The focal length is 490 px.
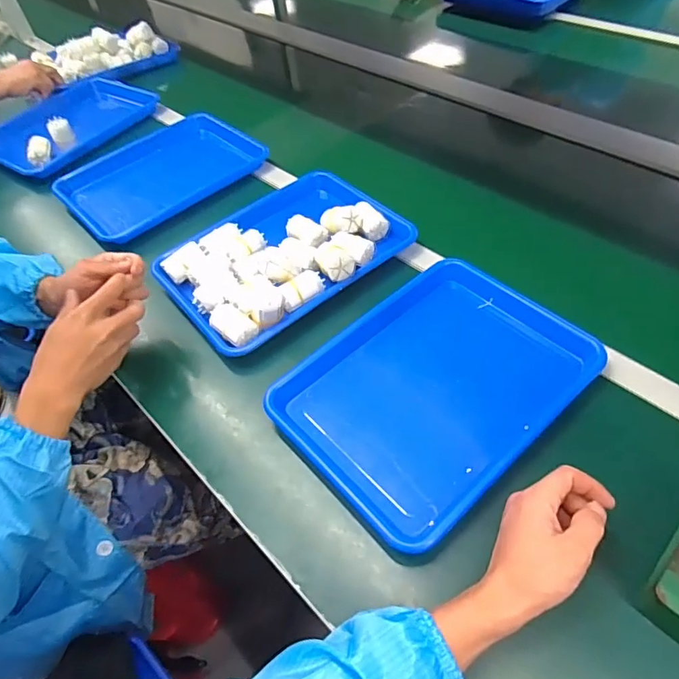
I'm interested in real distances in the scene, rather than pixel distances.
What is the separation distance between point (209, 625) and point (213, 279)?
2.771ft

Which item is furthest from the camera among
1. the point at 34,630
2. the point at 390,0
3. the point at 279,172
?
the point at 390,0

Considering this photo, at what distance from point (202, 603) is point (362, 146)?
3.411 ft

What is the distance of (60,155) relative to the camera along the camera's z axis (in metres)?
1.022

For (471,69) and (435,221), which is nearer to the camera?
(435,221)

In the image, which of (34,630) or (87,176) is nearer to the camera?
(34,630)

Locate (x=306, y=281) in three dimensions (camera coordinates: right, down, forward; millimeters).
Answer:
(-43, -76, 657)

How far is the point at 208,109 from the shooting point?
141.9 cm

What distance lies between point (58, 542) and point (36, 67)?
1060 millimetres

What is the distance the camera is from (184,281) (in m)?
0.718

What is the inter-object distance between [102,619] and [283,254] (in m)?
0.584

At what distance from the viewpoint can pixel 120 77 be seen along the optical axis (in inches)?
49.23

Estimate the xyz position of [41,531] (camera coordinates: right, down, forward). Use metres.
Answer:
(-0.305, 0.197, 0.509)

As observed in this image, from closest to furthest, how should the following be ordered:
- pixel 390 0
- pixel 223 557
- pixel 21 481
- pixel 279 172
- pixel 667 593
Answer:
pixel 667 593
pixel 21 481
pixel 279 172
pixel 223 557
pixel 390 0

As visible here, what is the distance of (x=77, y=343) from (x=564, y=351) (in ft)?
1.812

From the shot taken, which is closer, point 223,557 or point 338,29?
point 223,557

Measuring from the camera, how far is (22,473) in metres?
0.485

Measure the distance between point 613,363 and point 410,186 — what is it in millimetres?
573

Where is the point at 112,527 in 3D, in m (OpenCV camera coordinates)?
(-0.309, 0.256, 0.675)

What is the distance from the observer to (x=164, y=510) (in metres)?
0.706

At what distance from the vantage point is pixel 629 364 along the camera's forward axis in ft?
1.829

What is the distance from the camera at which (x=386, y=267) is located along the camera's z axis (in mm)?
716

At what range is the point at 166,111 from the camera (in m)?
1.118
